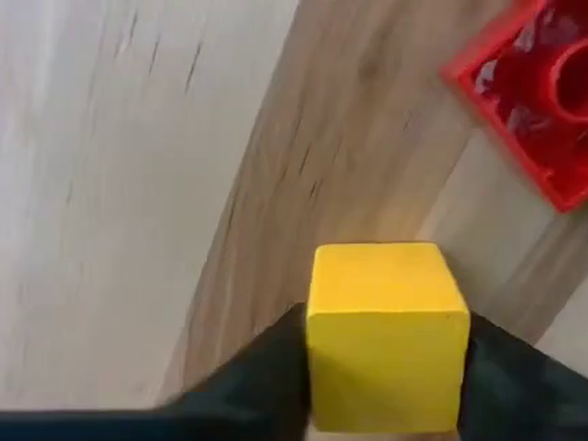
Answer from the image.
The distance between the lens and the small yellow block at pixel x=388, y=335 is 8.1 centimeters.
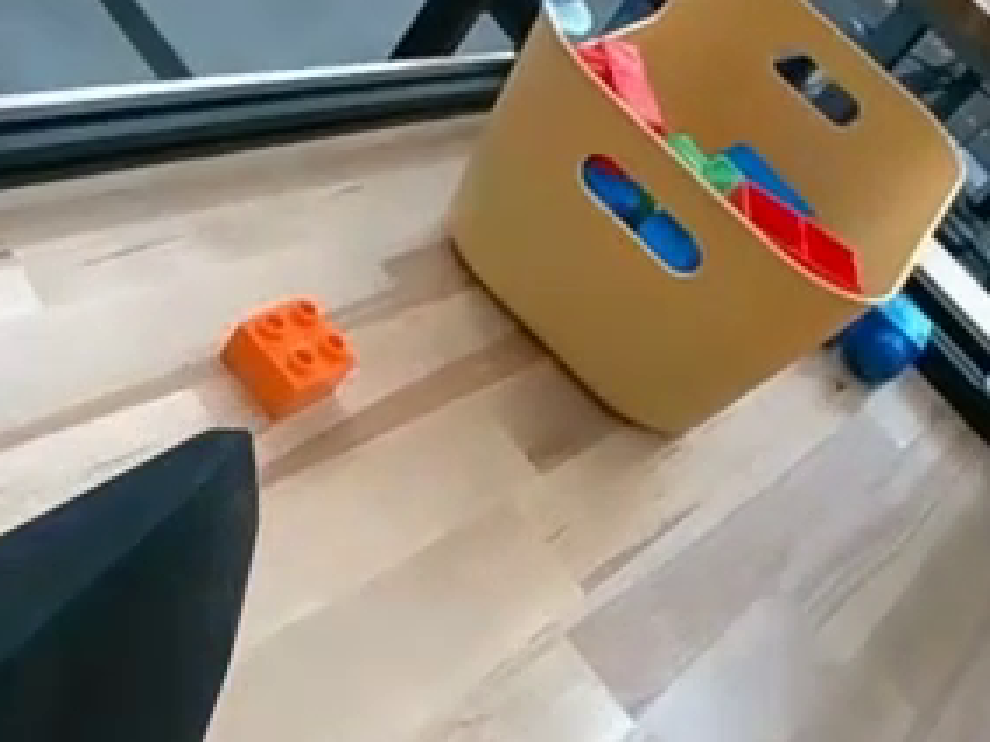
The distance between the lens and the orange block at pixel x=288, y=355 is 38.8 centimeters.
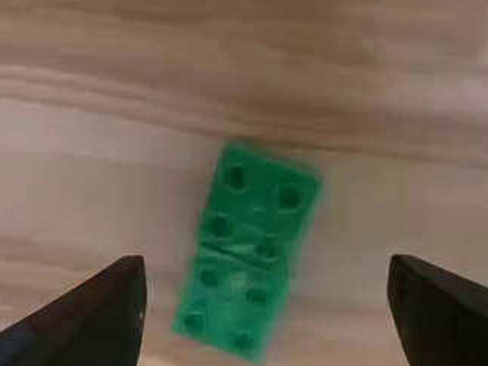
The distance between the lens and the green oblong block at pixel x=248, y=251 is 14.8 centimeters.
